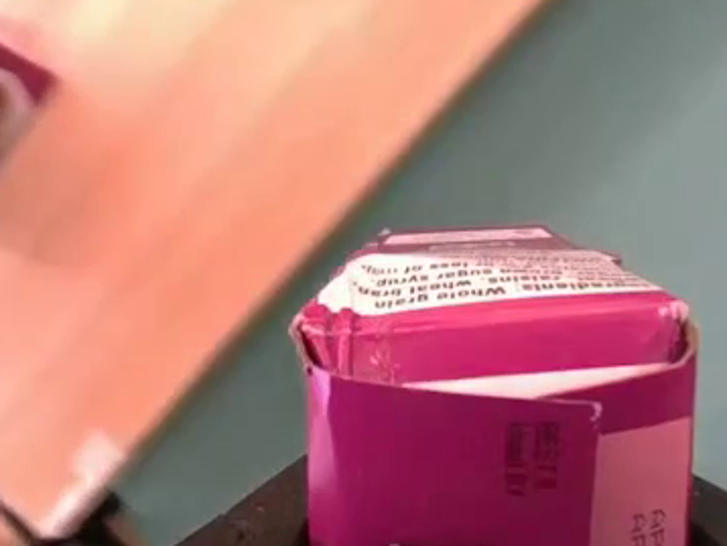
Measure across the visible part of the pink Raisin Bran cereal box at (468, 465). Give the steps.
Actual span ≈ 3.9 cm
Endpoints: (309, 465), (689, 465)
Span in pixels = 689 - 309 = 380 px
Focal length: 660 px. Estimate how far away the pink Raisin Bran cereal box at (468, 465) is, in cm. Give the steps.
Distance = focal length × actual span / span in pixels = 660 × 3.9 / 380 = 6.8 cm
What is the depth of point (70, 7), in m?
0.240
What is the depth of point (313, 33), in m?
0.229
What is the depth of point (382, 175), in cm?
23.1
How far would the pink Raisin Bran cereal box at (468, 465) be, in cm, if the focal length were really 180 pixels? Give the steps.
Distance = focal length × actual span / span in pixels = 180 × 3.9 / 380 = 1.8 cm
